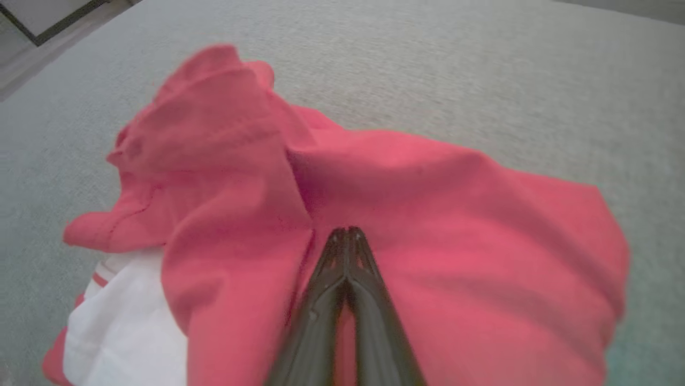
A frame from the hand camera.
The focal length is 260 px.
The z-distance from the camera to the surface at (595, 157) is 11.7 cm.
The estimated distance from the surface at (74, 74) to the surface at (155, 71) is 15.0 cm.
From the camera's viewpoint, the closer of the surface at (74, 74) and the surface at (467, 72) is the surface at (467, 72).
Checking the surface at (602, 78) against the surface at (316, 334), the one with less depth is the surface at (316, 334).
